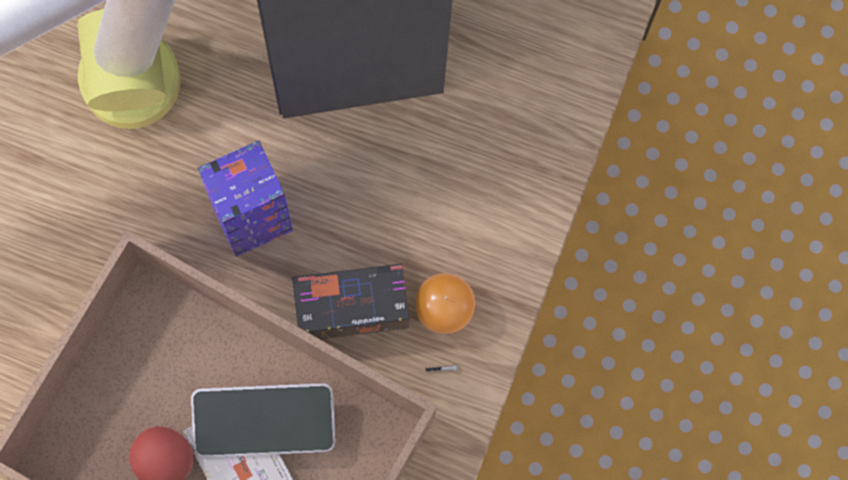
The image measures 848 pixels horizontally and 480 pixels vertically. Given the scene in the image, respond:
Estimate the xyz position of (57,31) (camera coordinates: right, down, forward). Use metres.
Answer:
(-0.439, -0.250, 2.556)

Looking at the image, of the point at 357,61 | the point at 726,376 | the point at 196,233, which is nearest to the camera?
the point at 357,61

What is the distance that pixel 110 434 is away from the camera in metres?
2.460

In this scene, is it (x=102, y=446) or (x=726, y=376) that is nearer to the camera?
(x=102, y=446)

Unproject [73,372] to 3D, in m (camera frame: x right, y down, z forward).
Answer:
(-0.406, 0.154, 2.473)

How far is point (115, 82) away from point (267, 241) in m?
0.263

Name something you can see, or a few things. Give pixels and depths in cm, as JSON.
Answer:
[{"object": "box", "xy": [246, 198], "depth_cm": 231.6}]

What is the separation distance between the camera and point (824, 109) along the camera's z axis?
3.228 metres

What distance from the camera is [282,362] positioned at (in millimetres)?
2480

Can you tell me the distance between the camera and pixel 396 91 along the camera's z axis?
250.5 centimetres

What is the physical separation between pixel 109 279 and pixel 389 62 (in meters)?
0.398

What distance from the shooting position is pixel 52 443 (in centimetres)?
245.7

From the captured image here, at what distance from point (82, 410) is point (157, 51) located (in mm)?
423

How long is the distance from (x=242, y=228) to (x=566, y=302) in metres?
0.893

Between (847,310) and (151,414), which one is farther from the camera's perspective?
(847,310)

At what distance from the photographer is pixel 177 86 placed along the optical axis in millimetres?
2521

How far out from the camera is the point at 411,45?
2328 mm

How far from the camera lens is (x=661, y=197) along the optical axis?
3.198 m
